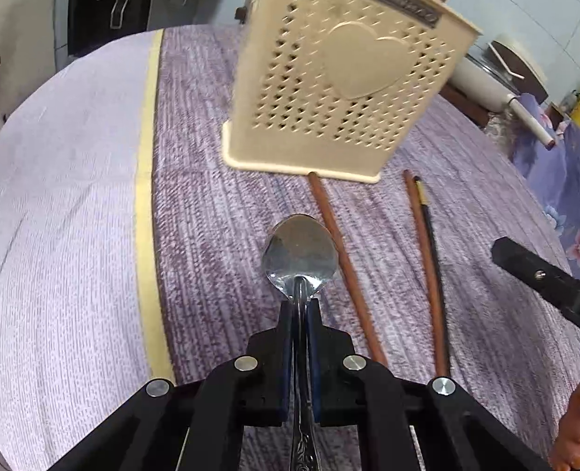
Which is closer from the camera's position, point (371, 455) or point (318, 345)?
point (371, 455)

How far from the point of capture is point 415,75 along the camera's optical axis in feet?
0.486

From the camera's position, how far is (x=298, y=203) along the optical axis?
0.193 m

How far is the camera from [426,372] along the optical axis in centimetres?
14.2

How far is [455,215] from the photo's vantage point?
24.7 centimetres

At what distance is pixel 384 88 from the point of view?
0.156 metres

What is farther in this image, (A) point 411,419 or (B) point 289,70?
(B) point 289,70

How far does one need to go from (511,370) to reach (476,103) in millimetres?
784

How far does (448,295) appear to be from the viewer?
18.3 cm

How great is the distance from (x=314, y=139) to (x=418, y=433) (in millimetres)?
177

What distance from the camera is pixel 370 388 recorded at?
6.3 centimetres

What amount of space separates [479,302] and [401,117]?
155 mm

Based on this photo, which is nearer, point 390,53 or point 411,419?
point 411,419

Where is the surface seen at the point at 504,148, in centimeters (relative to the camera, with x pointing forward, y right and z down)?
(66.5, 65.5, -26.6)

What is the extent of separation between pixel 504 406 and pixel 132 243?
0.882 feet

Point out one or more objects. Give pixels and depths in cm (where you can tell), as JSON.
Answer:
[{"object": "brown chopstick", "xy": [345, 267], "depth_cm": 17.1}, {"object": "metal spoon", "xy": [299, 257]}]

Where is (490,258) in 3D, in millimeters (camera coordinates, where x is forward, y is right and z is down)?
(226, 191, 22)

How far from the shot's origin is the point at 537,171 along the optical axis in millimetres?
602
